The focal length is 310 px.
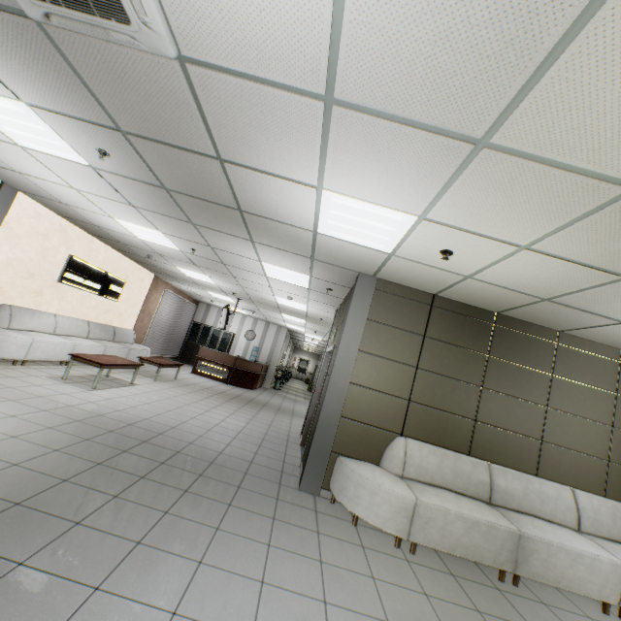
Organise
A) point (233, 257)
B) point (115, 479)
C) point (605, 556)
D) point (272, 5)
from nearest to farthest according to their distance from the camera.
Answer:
point (272, 5)
point (115, 479)
point (605, 556)
point (233, 257)

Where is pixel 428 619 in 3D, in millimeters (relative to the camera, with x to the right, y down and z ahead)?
(957, 2508, 2520)

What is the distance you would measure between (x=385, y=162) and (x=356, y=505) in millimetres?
3737

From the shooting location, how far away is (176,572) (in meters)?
2.22

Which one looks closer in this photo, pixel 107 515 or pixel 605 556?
pixel 107 515

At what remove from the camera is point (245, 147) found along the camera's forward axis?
2.69 m

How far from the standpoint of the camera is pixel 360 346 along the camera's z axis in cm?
471

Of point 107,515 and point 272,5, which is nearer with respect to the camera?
point 272,5

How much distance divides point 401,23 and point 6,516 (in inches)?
156

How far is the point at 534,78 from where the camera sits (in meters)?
1.52

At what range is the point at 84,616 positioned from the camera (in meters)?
1.72

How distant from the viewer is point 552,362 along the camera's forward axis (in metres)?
4.75

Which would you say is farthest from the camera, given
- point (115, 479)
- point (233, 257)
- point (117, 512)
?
point (233, 257)

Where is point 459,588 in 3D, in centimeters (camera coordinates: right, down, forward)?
(149, 278, 310)

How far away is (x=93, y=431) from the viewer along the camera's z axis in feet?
13.8

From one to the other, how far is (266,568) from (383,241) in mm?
3346

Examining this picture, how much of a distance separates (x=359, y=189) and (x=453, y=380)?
10.9ft

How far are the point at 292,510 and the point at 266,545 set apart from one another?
0.87 metres

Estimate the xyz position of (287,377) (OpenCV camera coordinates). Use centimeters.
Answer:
(-168, 497, 2288)

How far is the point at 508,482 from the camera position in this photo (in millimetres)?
4258

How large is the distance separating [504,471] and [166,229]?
21.9ft

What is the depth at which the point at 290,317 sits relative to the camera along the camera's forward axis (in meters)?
12.3

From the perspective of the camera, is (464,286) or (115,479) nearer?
(115,479)
